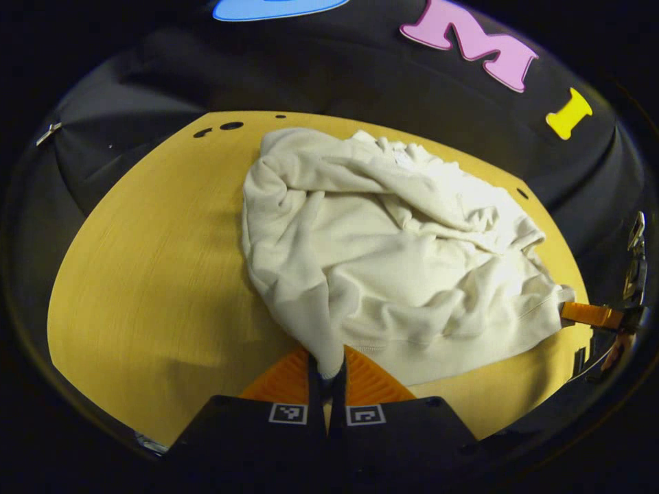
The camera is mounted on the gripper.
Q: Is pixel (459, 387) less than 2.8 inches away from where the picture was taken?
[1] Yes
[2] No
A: [2]
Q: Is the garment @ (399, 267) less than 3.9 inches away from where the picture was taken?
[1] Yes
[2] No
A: [2]
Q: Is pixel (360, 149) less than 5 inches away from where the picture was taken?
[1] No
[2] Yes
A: [1]
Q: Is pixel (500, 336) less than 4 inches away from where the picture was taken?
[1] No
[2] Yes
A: [1]
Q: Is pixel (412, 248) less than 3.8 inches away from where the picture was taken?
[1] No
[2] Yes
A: [1]
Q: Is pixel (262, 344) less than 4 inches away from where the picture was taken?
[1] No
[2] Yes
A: [1]
